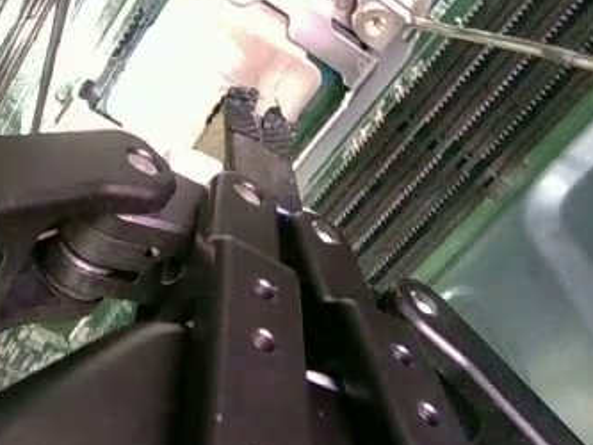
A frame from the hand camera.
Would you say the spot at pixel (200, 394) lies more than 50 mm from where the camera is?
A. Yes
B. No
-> A.
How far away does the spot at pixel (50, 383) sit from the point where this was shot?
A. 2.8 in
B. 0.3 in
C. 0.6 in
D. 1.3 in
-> A.
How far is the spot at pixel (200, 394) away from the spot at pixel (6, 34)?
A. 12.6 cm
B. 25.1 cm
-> A.
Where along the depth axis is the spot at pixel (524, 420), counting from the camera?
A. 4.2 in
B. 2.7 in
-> A.
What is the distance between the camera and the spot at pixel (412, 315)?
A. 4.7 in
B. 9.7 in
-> A.
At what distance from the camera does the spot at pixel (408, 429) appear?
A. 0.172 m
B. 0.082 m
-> B.
